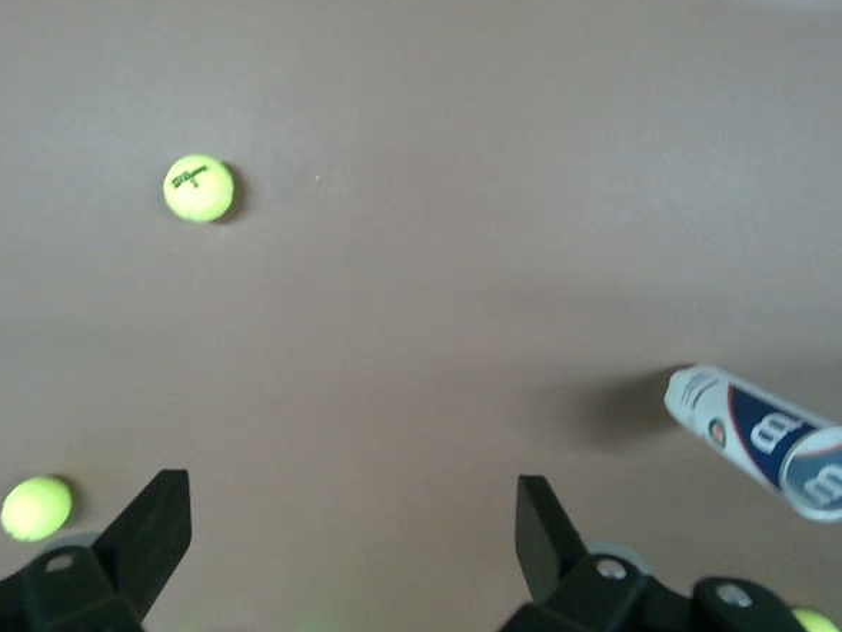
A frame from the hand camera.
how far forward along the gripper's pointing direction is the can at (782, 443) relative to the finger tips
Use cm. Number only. 28
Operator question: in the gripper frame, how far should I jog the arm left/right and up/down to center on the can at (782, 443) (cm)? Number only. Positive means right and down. 33, 8
